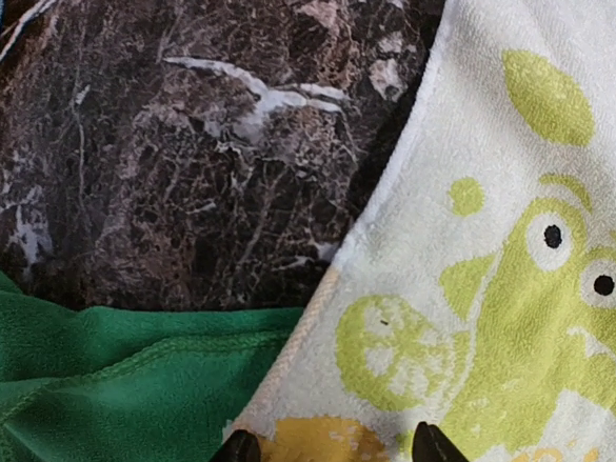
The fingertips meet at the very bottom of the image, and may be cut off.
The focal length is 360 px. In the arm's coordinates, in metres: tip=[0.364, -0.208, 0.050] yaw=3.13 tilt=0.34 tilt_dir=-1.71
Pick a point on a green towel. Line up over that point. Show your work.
Green towel: pixel (120, 399)
Where the gripper would land: (335, 434)
Gap right in the picture ~ -0.072 m
Gap up in the picture ~ 0.005 m
Picture right, in the arm's axes = (cos(yaw), sin(yaw)) = (cos(3.13), sin(3.13)) = (-1.000, 0.012)
Picture up, in the arm's axes = (-sin(yaw), cos(yaw)) = (-0.012, -1.000)
Move = gap right * picture right + gap up * picture up = -0.072 * (-1.000, 0.012) + 0.005 * (-0.012, -1.000) = (0.072, -0.006) m
Goal = tip + move = (0.364, -0.208) + (0.072, -0.006) = (0.436, -0.214) m
Length of the move = sqrt(0.072**2 + (-0.006)**2) = 0.072 m
Lined up already (within 0.02 m)? 0.072 >= 0.02, so no
